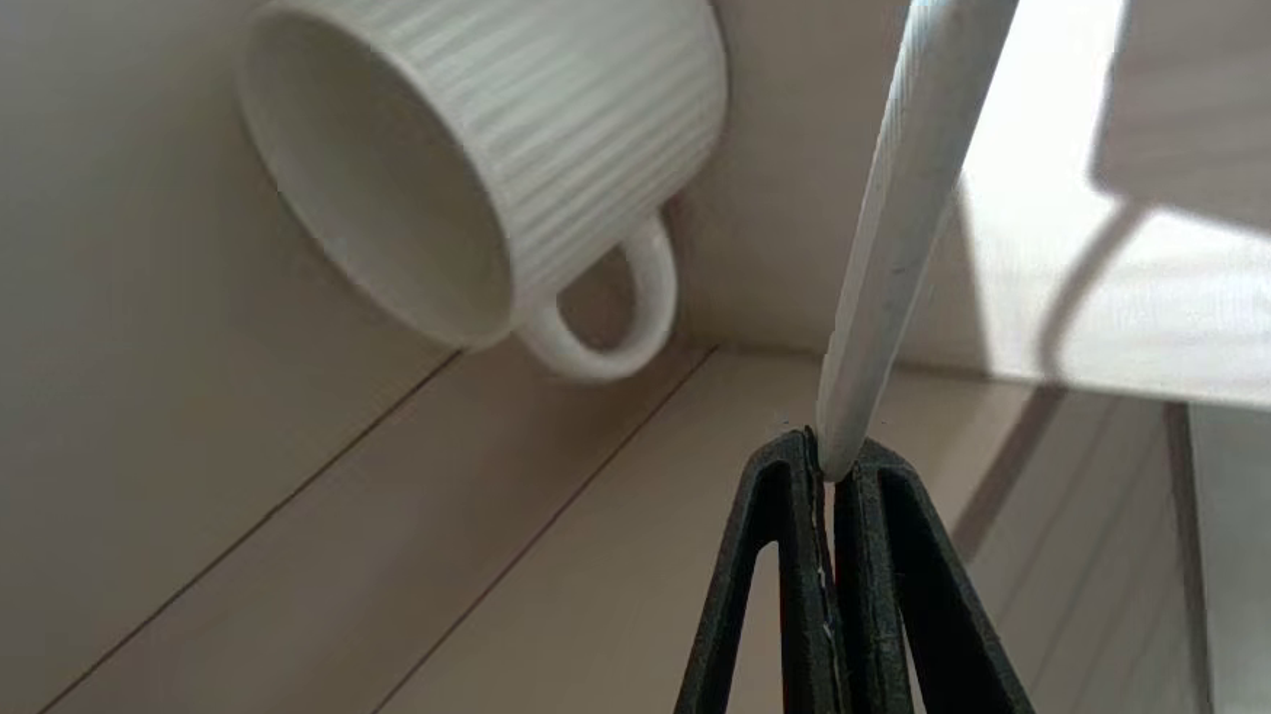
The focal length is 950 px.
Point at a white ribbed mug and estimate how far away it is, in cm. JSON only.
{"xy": [481, 95], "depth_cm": 20.4}
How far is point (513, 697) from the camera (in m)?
0.261
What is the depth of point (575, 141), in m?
0.223
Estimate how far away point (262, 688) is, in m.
0.263
